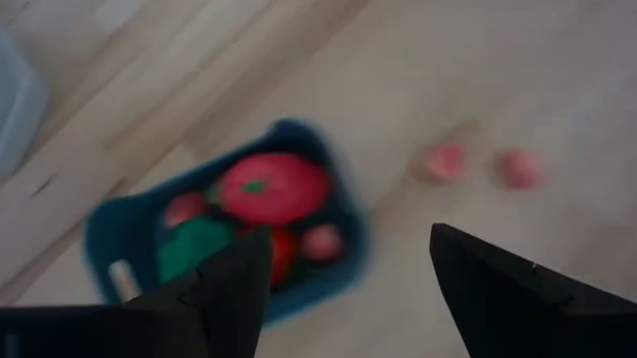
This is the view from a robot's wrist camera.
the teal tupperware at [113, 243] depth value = 0.205 m
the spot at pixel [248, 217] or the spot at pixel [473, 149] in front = the spot at pixel [248, 217]
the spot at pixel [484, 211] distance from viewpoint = 0.240 m
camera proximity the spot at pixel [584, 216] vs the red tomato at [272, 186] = the red tomato at [272, 186]
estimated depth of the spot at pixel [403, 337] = 0.241 m
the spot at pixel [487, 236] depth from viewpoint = 0.239 m
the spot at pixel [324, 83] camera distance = 0.245 m
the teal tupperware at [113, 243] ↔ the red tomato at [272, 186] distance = 0.106 m
